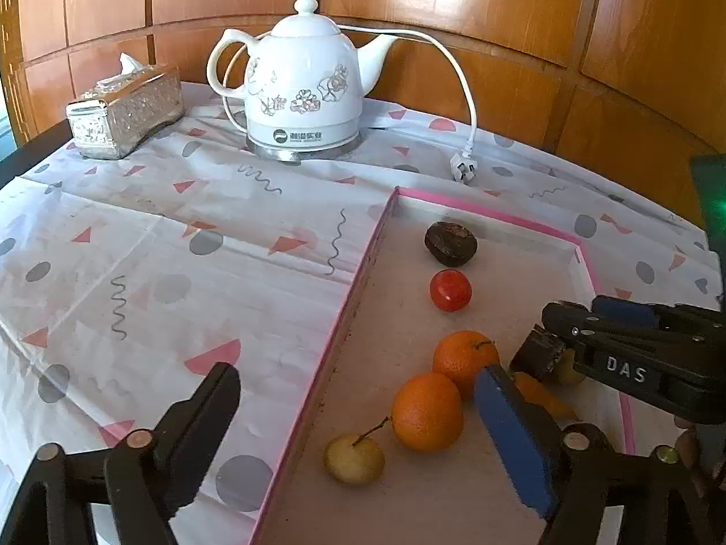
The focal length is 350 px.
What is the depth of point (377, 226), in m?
0.262
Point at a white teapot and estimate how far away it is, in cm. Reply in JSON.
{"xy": [303, 89], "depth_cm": 34.2}
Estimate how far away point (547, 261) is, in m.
0.294
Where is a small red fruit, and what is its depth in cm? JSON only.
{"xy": [450, 290], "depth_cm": 22.9}
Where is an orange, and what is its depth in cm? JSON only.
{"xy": [428, 419], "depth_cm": 14.8}
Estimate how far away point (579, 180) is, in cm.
44.4
